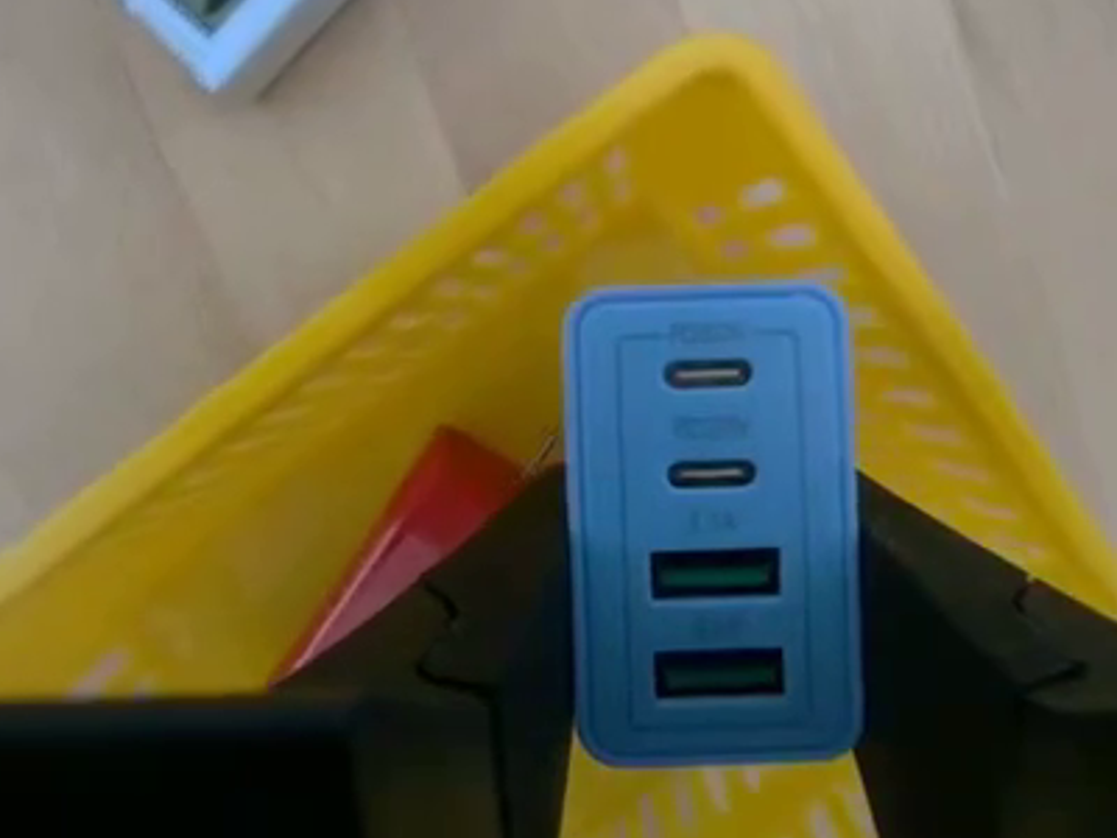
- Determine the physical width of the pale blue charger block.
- about 2.8 cm
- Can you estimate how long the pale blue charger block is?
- about 4.5 cm
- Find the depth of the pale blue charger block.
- about 8.6 cm
